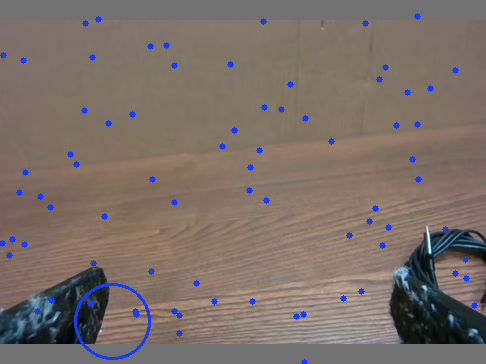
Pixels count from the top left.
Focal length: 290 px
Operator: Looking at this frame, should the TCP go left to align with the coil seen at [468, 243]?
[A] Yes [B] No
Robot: B
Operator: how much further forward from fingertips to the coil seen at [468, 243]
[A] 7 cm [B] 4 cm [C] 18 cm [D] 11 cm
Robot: C
